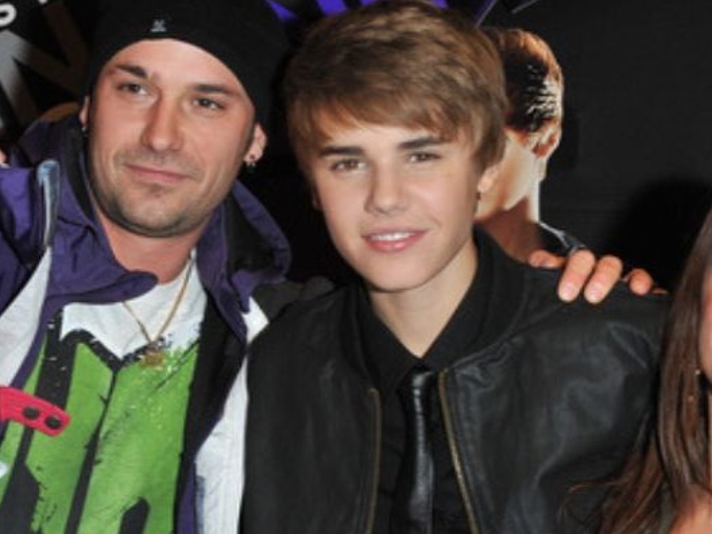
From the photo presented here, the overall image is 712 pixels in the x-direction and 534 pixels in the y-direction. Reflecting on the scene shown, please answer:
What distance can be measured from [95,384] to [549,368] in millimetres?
699

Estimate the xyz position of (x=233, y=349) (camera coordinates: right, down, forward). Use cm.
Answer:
(-20, 14, 245)

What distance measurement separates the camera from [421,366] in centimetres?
228

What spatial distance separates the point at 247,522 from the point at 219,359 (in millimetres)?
270

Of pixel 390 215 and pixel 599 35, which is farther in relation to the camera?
pixel 599 35

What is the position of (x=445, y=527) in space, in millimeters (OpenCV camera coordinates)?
(133, 387, 2225)

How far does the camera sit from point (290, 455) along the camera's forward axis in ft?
7.68

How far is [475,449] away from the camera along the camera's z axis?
7.23 ft

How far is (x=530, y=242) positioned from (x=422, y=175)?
147 cm

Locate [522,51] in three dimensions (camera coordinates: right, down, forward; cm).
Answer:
(41, -53, 371)

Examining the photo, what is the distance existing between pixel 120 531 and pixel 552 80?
1851mm

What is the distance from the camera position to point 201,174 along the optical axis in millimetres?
2415

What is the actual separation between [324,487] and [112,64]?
79cm

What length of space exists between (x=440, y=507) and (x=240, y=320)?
472 millimetres

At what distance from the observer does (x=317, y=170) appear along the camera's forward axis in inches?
92.4

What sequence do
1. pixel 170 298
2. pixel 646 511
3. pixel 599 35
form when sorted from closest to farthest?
pixel 646 511
pixel 170 298
pixel 599 35

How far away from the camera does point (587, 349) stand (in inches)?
89.6

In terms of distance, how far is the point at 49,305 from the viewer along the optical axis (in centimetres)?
230

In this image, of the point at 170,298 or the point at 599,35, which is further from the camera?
the point at 599,35

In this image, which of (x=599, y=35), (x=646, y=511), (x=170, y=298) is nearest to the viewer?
(x=646, y=511)

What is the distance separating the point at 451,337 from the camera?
229 centimetres

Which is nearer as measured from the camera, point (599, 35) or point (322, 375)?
point (322, 375)

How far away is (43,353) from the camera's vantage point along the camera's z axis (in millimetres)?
2316
